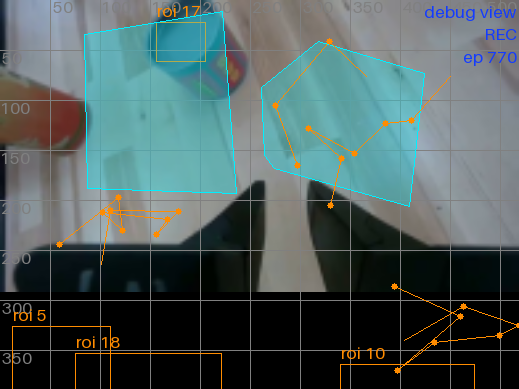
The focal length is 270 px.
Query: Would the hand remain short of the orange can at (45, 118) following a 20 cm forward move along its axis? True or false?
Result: false
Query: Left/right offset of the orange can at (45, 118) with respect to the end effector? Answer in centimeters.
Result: left: 21.0 cm
